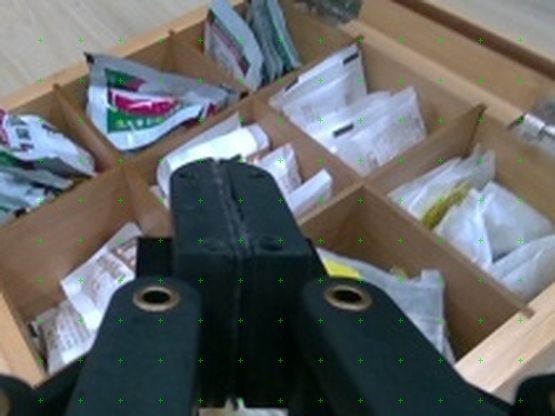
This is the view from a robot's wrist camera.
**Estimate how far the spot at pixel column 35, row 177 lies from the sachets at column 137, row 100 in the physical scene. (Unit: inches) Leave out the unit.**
2.6

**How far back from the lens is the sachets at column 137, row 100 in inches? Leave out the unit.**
10.6

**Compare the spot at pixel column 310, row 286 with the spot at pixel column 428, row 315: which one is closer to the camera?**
spot at pixel column 310, row 286

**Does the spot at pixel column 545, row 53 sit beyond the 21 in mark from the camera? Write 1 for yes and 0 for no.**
0

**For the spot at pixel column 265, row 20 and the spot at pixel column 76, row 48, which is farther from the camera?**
spot at pixel column 76, row 48

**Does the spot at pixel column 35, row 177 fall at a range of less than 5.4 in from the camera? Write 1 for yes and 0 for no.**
0

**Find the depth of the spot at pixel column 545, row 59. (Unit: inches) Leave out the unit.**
10.1

